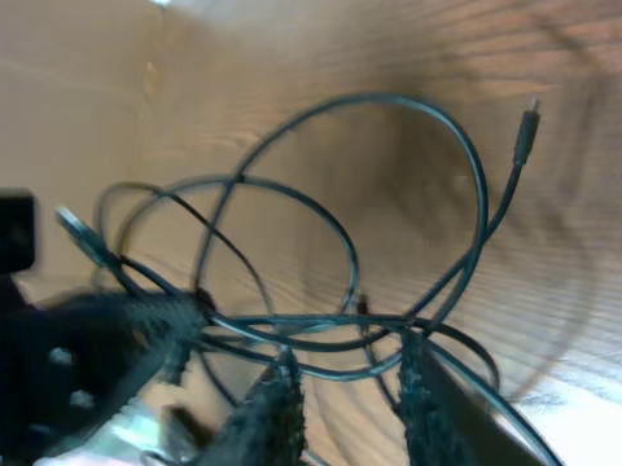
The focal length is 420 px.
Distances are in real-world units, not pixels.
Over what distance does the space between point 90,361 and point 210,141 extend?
19.04 inches

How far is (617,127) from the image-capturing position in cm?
21.0

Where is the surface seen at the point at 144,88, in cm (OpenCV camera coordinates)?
(-35.2, -30.7, 90.9)

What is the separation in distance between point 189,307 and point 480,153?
0.205 m

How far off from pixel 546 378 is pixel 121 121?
0.899 meters

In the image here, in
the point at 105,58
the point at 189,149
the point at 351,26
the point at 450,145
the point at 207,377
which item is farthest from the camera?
the point at 105,58

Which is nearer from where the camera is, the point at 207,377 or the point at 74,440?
the point at 74,440

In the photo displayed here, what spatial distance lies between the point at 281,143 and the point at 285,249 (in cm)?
12.0

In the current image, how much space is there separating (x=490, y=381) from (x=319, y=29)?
36.7cm

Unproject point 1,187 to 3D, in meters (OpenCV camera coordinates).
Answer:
(-0.553, -0.083, 0.781)

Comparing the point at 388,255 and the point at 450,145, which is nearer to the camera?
the point at 450,145

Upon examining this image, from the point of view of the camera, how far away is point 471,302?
0.269m

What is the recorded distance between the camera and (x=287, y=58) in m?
0.480

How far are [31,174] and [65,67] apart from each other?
0.212m

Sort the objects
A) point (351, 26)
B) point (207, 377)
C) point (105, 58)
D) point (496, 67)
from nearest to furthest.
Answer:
point (496, 67) < point (351, 26) < point (207, 377) < point (105, 58)

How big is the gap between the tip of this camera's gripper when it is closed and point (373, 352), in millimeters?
251

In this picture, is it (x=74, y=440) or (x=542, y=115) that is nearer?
(x=74, y=440)

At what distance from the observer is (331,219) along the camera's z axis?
0.390m

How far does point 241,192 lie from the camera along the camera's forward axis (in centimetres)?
53.8

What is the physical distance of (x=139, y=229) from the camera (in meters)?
0.871

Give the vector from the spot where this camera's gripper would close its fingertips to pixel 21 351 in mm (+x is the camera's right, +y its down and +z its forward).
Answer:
(-127, 16, 89)

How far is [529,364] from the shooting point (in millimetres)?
236

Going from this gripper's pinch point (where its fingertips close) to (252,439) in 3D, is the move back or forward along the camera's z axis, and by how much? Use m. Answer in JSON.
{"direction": "back", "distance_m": 0.031}

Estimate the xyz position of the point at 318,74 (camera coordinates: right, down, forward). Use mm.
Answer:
(8, -162, 428)

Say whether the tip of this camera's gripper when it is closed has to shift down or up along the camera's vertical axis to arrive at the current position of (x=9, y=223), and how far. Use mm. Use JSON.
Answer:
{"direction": "up", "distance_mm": 39}

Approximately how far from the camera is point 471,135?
28.0 cm

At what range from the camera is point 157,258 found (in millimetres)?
768
